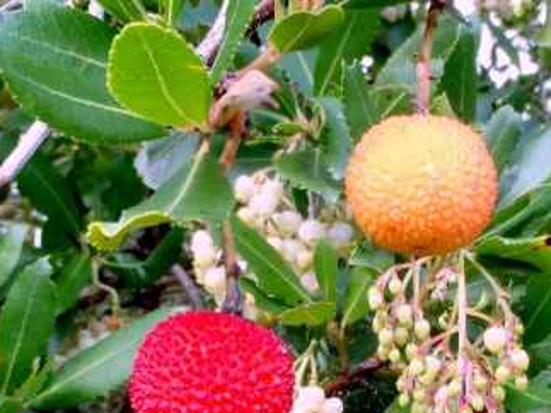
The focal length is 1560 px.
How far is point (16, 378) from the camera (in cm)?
28.7
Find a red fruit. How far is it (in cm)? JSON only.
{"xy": [212, 388], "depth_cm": 22.2}
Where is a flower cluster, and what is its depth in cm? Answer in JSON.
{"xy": [447, 359], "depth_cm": 22.9}
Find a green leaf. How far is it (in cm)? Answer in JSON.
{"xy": [98, 366], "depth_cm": 28.3}
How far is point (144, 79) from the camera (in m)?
0.213
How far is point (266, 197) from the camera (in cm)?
25.2
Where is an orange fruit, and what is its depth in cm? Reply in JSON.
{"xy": [422, 185], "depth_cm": 21.0}
